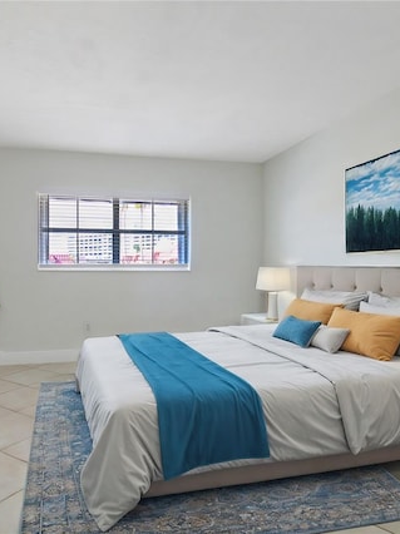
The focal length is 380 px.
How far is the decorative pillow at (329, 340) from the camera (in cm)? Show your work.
Edges: (315, 332), (343, 343)
True size ~ 22.6 cm
Apparent size = sqrt((343 - 315)**2 + (343 - 332)**2) = 30 px
Distance = focal length * true size / apparent size = 380 * 22.6 / 30 = 286.3 cm
